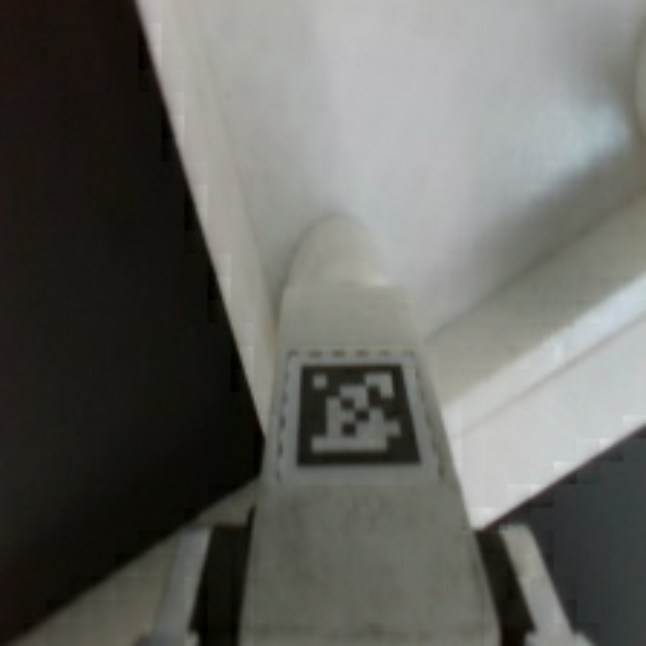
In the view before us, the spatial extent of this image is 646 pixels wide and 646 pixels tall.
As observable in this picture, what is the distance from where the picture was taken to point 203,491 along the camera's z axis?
16.0 centimetres

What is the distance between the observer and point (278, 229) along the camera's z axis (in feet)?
0.463

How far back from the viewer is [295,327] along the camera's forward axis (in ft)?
0.303

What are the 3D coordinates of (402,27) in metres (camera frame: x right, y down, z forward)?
(0.021, -0.047, 0.131)

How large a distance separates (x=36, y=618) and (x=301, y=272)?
0.416 feet

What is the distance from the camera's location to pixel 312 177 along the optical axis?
138mm

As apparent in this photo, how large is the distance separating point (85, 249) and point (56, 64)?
30mm

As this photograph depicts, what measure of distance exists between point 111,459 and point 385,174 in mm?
106

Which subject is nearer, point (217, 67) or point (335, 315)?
point (335, 315)

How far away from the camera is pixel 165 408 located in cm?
15.3

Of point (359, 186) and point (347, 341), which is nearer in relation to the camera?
point (347, 341)

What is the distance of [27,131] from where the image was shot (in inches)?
5.16

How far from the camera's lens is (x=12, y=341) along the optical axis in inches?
5.68

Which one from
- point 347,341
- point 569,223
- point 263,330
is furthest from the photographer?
point 569,223

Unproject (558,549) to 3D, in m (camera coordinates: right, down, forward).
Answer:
(0.090, 0.051, 0.178)

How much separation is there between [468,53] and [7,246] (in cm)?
14.2

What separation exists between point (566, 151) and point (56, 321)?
163 mm

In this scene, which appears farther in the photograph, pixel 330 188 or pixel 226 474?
pixel 226 474

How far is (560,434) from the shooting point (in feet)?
0.440

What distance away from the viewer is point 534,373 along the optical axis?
13.0 centimetres

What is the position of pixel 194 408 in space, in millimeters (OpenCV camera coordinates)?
(-45, 17, 153)

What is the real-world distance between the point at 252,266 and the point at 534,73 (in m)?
0.090

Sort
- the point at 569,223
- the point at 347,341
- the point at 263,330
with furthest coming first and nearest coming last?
1. the point at 569,223
2. the point at 263,330
3. the point at 347,341
